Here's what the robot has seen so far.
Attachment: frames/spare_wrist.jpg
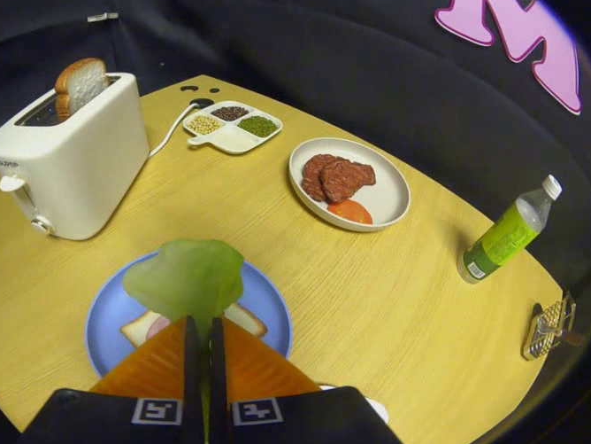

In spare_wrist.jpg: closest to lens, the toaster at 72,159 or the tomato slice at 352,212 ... the toaster
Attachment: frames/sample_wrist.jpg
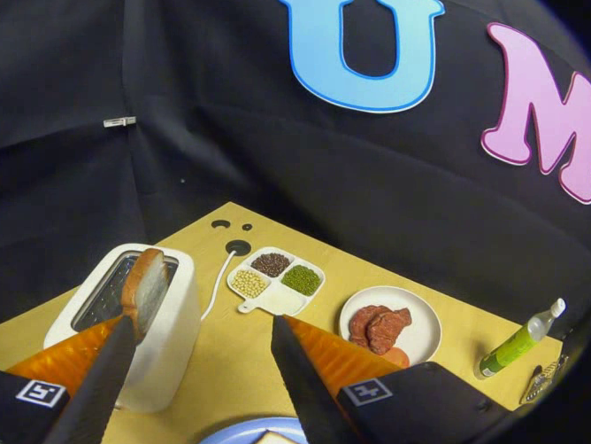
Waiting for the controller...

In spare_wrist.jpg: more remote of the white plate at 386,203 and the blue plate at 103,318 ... the white plate
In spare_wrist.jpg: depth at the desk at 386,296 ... 34.9 centimeters
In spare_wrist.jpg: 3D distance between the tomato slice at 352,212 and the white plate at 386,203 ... 7.5 centimeters
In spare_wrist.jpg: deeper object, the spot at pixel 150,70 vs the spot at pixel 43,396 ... the spot at pixel 150,70
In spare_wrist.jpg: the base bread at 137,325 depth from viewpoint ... 22.4 centimeters
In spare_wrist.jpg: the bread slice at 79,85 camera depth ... 21.6 centimeters
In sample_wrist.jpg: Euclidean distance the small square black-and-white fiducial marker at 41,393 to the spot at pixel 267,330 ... 41.6 centimeters
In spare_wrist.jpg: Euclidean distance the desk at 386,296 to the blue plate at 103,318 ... 32.5 centimeters
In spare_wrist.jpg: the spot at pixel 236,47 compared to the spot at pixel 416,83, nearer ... the spot at pixel 416,83
